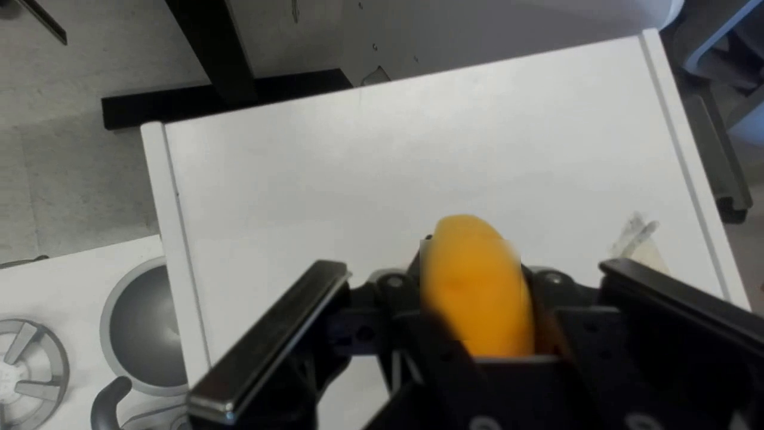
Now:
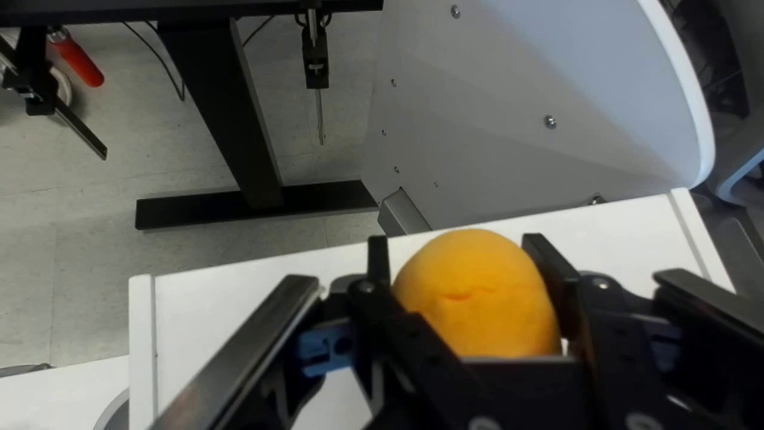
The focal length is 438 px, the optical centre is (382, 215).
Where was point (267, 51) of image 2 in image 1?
out of view
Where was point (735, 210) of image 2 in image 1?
[699, 87]
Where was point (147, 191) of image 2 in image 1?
[110, 89]
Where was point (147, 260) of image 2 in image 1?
[122, 161]
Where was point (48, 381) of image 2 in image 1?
[49, 270]
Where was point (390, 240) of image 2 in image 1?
[381, 85]
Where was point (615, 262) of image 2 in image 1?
[585, 100]
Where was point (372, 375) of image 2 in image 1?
on the gripper
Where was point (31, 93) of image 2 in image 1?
out of view
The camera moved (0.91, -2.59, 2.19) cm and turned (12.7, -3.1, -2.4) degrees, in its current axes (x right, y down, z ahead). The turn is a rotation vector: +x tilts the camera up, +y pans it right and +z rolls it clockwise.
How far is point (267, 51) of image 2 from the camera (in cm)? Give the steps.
Same point in image 1: out of view, so can't triangulate
Depth: about 129.9 cm
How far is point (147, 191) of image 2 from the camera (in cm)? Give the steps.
Same point in image 1: (110, 89)
Lens distortion: small
Without the rotation = (110, 89) rotated by (-12.7, 3.1, 2.4) degrees = (155, 182)
Shift in y = 182 - 191 = -9 px, too small to triangulate
Depth: about 111.9 cm
